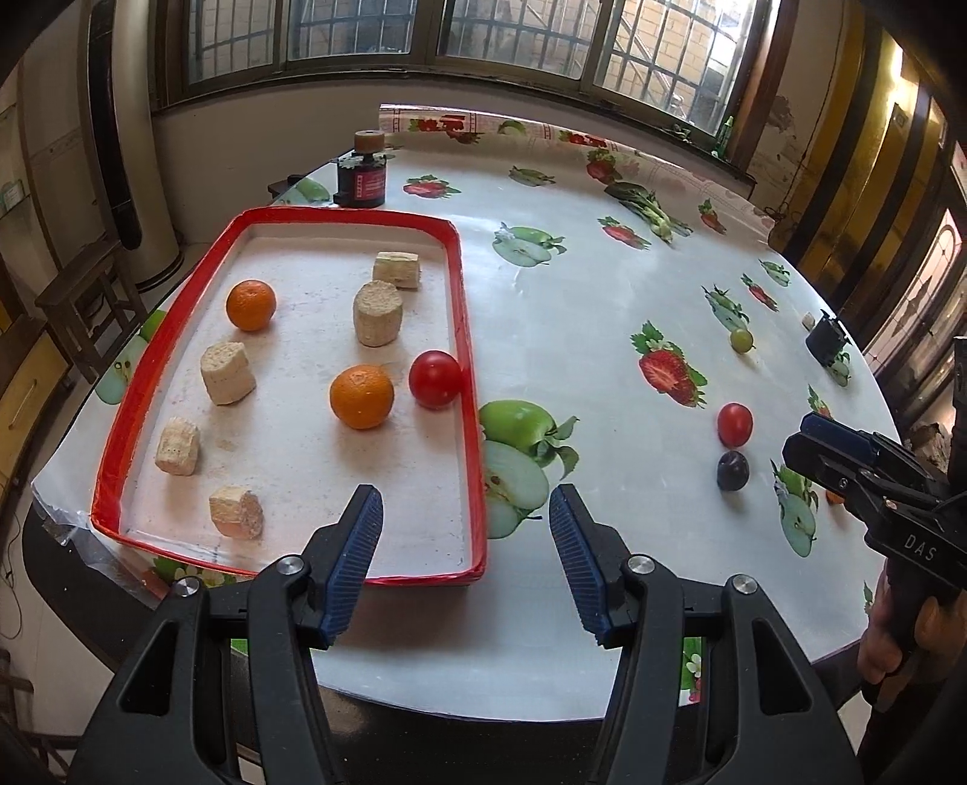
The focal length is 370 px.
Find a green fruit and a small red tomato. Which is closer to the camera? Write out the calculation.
Green fruit: at (518, 423), depth ~ 22.6 cm
Small red tomato: at (434, 374), depth ~ 20.4 cm
Depths: 20.4 < 22.6
Closer to the camera: small red tomato
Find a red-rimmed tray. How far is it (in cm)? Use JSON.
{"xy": [310, 252], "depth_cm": 29.5}
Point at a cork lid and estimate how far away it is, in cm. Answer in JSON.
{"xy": [367, 140], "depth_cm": 32.1}
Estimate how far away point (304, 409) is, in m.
0.202
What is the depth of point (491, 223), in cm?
39.1
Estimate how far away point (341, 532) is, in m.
0.090
